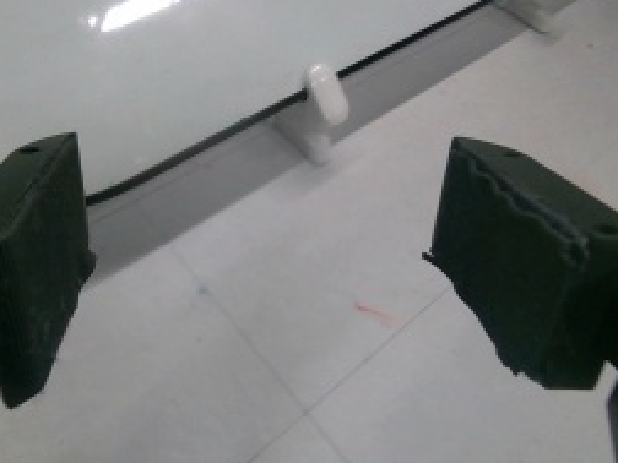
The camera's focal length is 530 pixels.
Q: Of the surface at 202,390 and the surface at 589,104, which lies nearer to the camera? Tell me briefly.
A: Looks like the surface at 202,390.
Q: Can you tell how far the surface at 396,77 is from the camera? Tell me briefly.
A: Its depth is about 0.257 m.
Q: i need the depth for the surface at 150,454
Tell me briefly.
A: Somewhere near 0.142 m.
